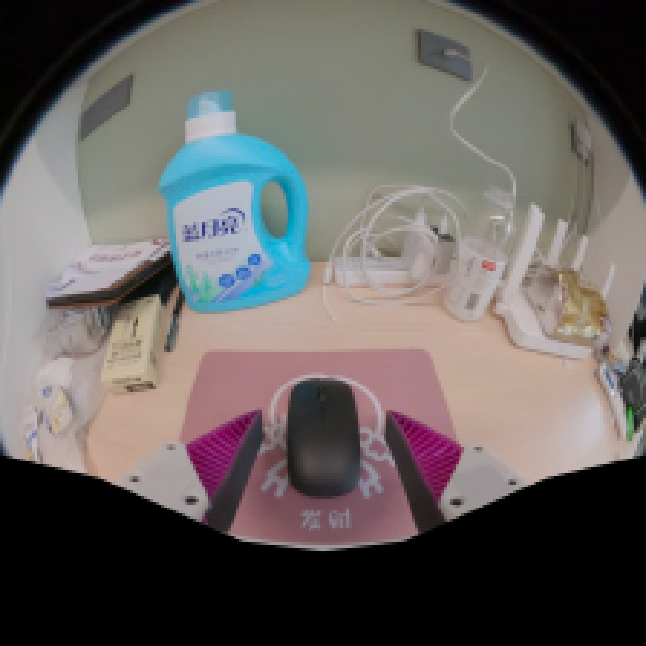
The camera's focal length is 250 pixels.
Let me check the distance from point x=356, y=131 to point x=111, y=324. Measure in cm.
About 46.0 centimeters, straight-line.
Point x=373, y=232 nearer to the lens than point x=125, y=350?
No.
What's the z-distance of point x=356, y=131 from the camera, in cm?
Close to 27.0 centimeters.
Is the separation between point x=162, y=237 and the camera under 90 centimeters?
Yes.
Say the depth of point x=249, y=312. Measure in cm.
Somewhere near 32.2 centimeters.
